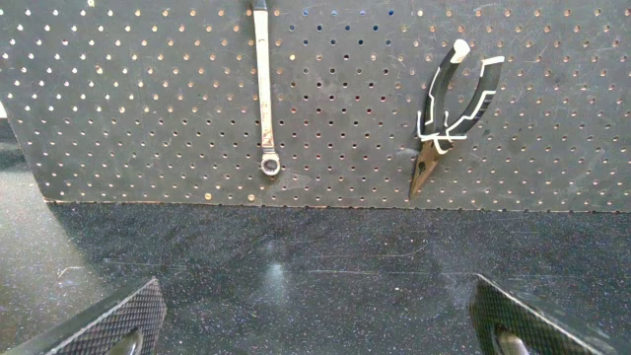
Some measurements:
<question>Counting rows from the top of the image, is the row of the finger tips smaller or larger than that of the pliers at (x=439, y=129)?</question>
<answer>larger</answer>
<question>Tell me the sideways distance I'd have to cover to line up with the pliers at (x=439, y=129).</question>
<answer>11.7 cm to the right</answer>
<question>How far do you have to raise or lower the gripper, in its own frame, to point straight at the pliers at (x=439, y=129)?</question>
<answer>2.7 cm down</answer>
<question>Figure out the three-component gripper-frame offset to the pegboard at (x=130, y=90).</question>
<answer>20.1 cm to the left, 0.9 cm up, 25.2 cm forward</answer>
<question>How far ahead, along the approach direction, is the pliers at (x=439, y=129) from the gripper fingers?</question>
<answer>25.2 cm</answer>
